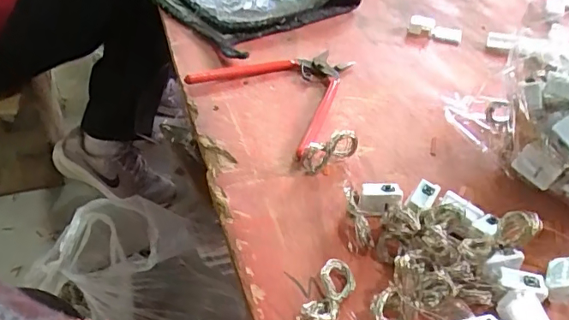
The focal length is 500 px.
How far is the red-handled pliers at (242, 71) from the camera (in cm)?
43.7
